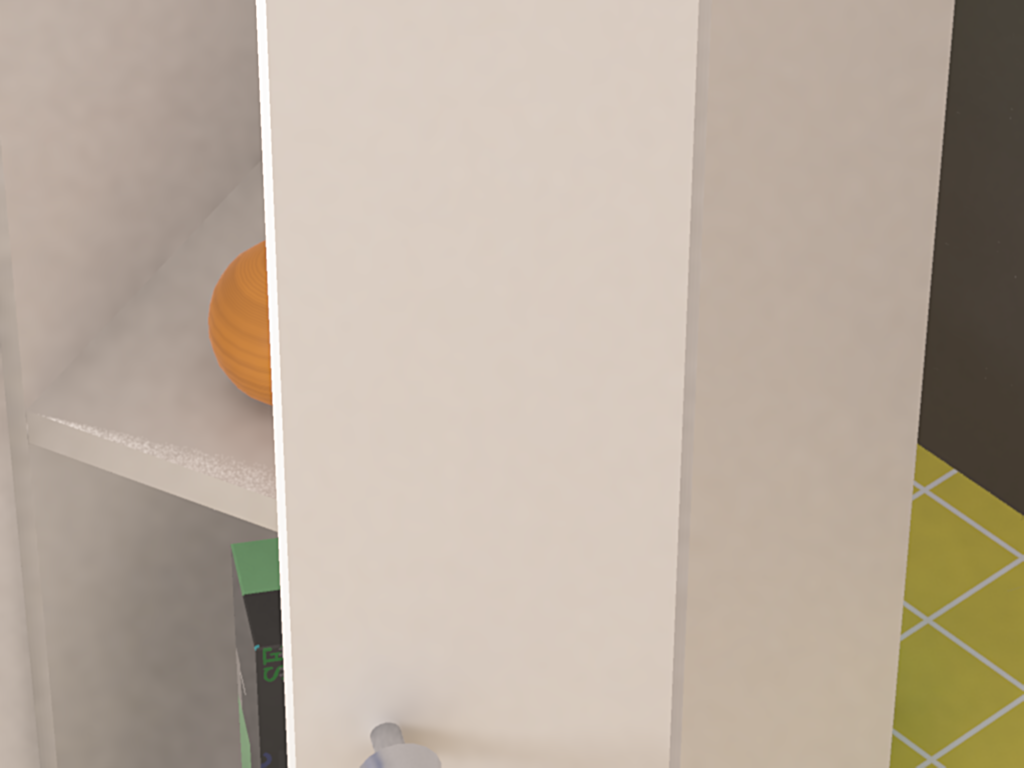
[request] Which is the more faraway one, point (x=206, y=677) or point (x=1023, y=230)? Format: JSON
[reply] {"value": "point (x=1023, y=230)"}
[request] Could you estimate how much farther point (x=182, y=753) is from the camera than point (x=232, y=354), in centimeters? Format: JSON
[reply] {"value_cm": 23}
[request] Looking at this photo, what's the depth of point (x=117, y=754), in centimeters? Format: JSON
[reply] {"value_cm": 162}
[request] how far away is point (x=168, y=693) from the camera in this shot
Answer in centimeters. Format: JSON
[reply] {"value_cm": 164}
[request] How far apart, point to point, are point (x=168, y=693) and point (x=356, y=523), in centimeters? Format: JSON
[reply] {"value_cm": 37}
[request] What's the distance between point (x=182, y=753) and point (x=117, y=754), in centimeters? Format: JSON
[reply] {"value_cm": 6}
